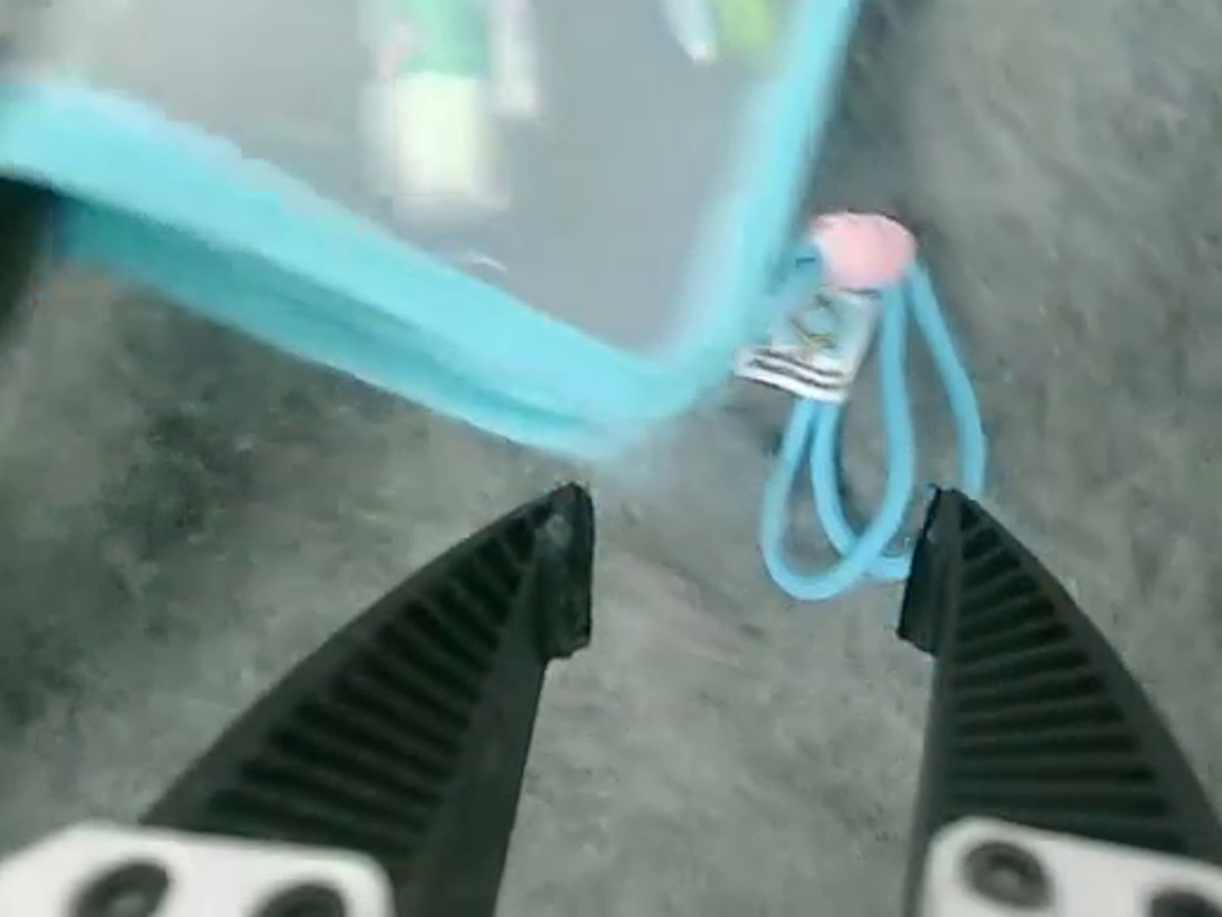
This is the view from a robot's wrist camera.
For my lab report, what is the width of the small label at x=813, y=354?
(A) 0.7 centimeters
(B) 2.4 centimeters
(C) 1.3 centimeters
(D) 0.4 centimeters
B
How wide must the gripper open to fit around the pink bead at x=865, y=247?
2.4 centimeters
How far do you reckon the small label at x=813, y=354 is from the pink bead at x=865, y=247?
(A) 0.5 centimeters
(B) 1.7 centimeters
(C) 2.9 centimeters
(D) 0.9 centimeters
C
